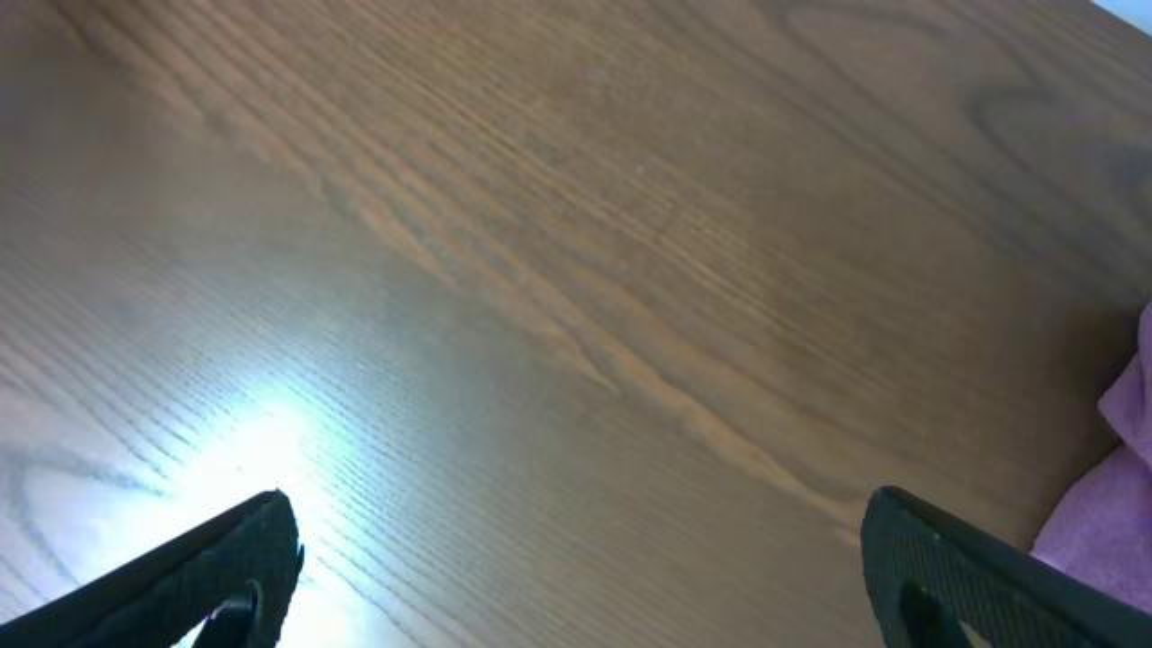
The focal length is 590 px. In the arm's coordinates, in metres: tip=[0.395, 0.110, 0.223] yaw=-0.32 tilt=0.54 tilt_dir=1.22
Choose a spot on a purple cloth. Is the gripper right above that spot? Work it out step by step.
Purple cloth: at (1093, 542)
Where the gripper would land: (566, 432)
Offset right in the picture: about 0.282 m
Offset up in the picture: about -0.057 m
Picture right, in the arm's axes = (cos(yaw), sin(yaw)) = (cos(-0.32), sin(-0.32)) = (0.949, -0.315)
Picture up, in the arm's axes = (-sin(yaw), cos(yaw)) = (0.315, 0.949)
Move = offset right * picture right + offset up * picture up = 0.282 * (0.949, -0.315) + (-0.057) * (0.315, 0.949) = (0.250, -0.143) m
New position = tip + move = (0.395, 0.110) + (0.250, -0.143) = (0.645, -0.033) m
Length of the move = sqrt(0.250^2 + (-0.143)^2) = 0.288 m
Lined up (within 0.02 m)? 0.288 >= 0.02, so no
